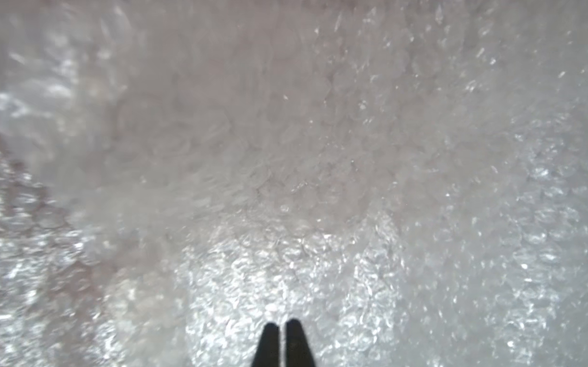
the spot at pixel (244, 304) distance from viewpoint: 15.5 centimetres.
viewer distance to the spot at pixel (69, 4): 11.0 centimetres.
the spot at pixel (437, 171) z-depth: 15.4 centimetres.
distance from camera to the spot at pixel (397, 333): 17.4 centimetres.
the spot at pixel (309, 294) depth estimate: 16.0 centimetres.
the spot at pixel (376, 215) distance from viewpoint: 15.5 centimetres.
